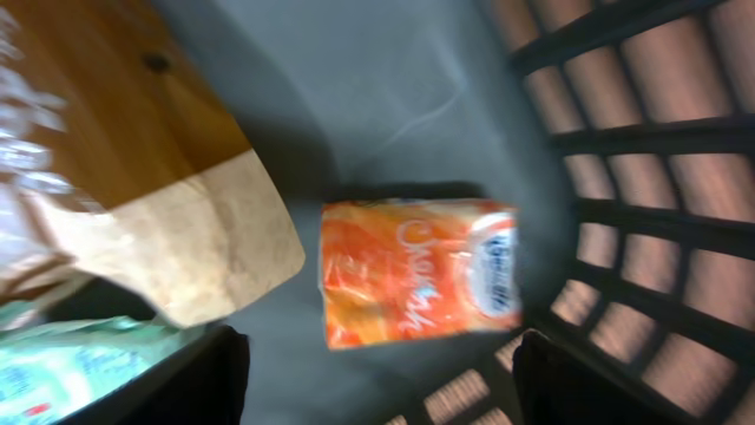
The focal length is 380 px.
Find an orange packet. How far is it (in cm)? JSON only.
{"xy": [418, 254], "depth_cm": 13.6}
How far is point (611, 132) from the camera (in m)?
0.122
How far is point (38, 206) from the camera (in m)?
0.098
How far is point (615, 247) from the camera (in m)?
0.141
